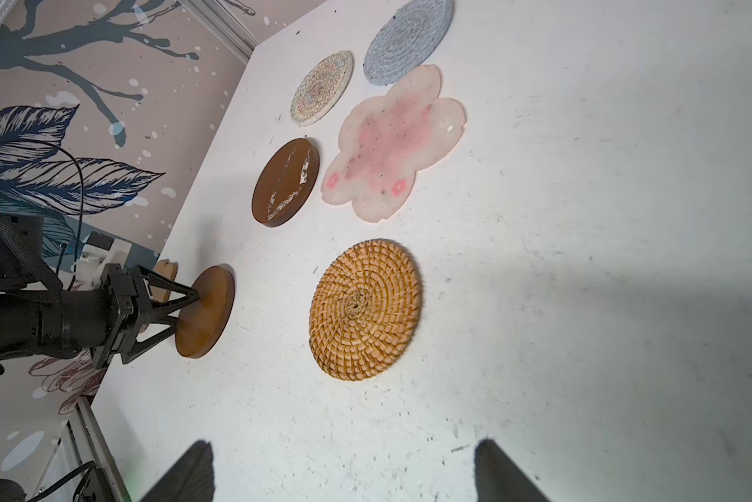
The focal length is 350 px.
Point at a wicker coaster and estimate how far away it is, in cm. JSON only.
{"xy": [367, 296], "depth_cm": 27.6}
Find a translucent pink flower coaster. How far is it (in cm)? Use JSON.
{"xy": [399, 133], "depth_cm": 32.7}
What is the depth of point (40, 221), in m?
0.336
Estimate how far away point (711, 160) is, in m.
0.171
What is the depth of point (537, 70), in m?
0.256
